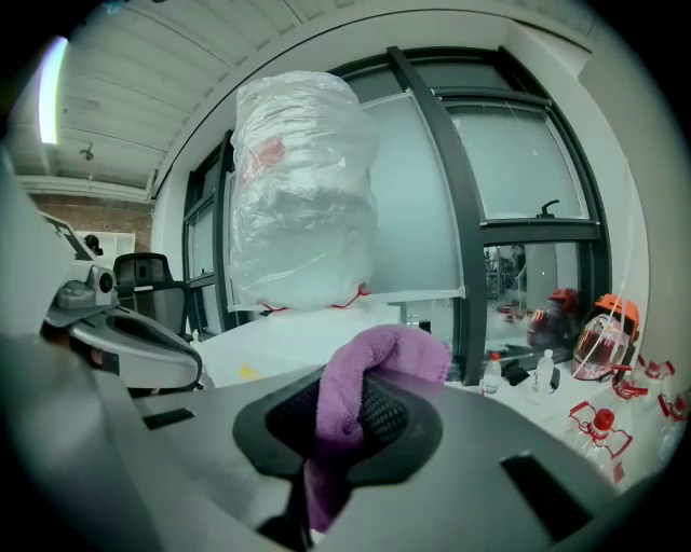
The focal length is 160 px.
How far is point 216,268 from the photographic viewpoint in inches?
43.92

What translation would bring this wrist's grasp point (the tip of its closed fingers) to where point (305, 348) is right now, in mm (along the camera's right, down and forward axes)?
(-36, 16, 53)

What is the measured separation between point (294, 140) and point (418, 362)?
0.895 feet

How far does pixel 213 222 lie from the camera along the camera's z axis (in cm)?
111.4

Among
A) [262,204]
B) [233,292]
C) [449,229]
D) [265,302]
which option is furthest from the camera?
[233,292]

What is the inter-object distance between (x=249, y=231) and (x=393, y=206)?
71.4 centimetres

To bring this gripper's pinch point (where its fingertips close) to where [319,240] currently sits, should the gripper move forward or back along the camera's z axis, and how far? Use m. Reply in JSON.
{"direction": "forward", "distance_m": 0.079}

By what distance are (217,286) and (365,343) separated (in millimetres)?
1473

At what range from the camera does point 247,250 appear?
0.644ft

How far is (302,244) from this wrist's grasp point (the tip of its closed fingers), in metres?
0.132

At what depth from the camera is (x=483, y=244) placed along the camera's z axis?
0.534 metres

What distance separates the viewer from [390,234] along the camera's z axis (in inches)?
29.49

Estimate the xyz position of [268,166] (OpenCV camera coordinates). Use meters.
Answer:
(-0.101, -0.151, 0.175)

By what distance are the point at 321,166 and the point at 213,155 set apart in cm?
230.9

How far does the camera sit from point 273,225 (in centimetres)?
18.1

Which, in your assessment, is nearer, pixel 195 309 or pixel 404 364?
pixel 404 364

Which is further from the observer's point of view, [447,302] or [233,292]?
[233,292]

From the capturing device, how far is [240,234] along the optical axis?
0.202 m

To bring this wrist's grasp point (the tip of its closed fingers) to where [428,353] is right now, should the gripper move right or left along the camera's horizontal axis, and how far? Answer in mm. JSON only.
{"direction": "right", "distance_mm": 55}

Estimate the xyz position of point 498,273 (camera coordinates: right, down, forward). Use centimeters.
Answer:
(80.3, -4.7, 67.7)

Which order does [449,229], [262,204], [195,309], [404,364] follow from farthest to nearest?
1. [195,309]
2. [449,229]
3. [262,204]
4. [404,364]

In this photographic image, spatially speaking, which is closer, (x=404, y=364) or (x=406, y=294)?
(x=404, y=364)

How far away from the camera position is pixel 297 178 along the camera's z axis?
17.4 cm

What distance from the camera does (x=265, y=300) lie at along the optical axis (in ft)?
0.741

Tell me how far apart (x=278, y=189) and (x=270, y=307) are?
7.38 inches

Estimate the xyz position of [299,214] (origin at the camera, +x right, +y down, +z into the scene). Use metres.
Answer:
(-0.054, -0.080, 0.179)

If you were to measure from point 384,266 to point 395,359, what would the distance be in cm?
71.1
